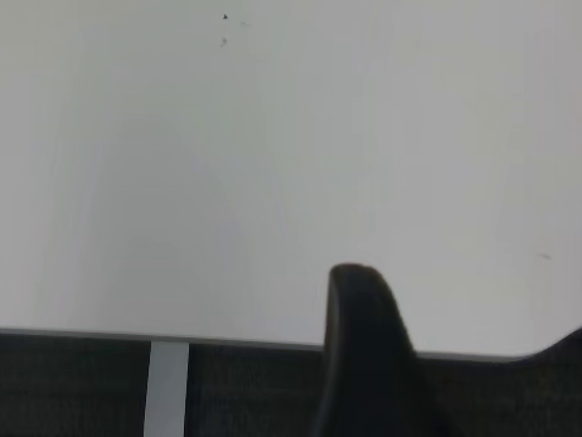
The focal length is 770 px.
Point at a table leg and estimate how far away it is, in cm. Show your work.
Pixel: (169, 355)
Edges: (147, 388), (185, 390)
Size in pixels = sqrt((185 - 147)^2 + (390 - 388)^2) = 38 px
Real size: about 6.3 cm
Depth = focal length * real size / size in pixels = 770 * 6.3 / 38 = 127.7 cm
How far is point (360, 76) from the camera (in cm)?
54.0
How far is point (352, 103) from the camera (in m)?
0.531
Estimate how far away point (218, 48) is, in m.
0.558
